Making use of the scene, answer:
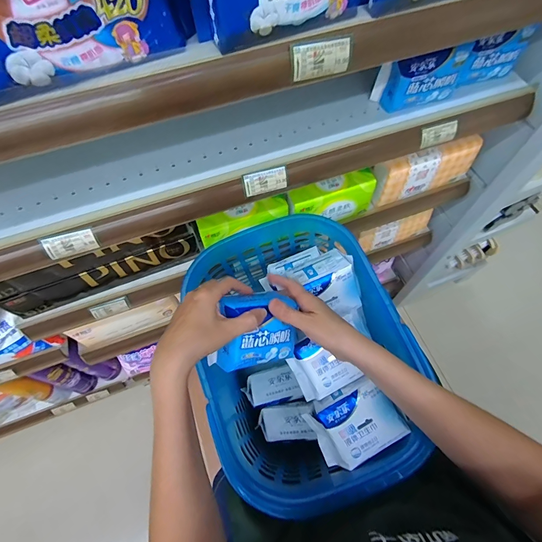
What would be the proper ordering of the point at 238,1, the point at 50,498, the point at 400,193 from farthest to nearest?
the point at 50,498
the point at 400,193
the point at 238,1

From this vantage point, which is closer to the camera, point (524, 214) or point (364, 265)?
point (364, 265)

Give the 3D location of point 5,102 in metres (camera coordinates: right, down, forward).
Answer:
(-0.222, -0.141, 0.284)

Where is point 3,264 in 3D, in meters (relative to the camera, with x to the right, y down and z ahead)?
(-0.330, -0.008, 0.420)

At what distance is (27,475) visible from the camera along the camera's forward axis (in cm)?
117.6

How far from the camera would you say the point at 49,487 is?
1.233 meters

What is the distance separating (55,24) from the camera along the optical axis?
0.253 meters

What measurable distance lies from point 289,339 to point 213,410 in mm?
151

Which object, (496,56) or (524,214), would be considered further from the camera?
(524,214)

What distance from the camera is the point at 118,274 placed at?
564mm

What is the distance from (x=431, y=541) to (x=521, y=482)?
13.6 centimetres

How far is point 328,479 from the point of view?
1.556 feet

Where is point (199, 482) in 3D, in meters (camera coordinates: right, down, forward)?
(-0.072, 0.214, 0.343)

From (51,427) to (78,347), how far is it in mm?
842

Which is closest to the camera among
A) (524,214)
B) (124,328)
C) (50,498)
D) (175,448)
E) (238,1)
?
(238,1)

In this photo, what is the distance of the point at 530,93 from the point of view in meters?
0.522

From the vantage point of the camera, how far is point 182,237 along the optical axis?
0.557 meters

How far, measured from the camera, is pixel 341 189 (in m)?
0.576

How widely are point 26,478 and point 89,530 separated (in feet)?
1.114

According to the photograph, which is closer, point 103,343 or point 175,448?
point 175,448

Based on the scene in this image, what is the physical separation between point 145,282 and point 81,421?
3.844ft

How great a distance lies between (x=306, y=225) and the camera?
57.8 centimetres

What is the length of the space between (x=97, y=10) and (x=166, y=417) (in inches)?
13.84
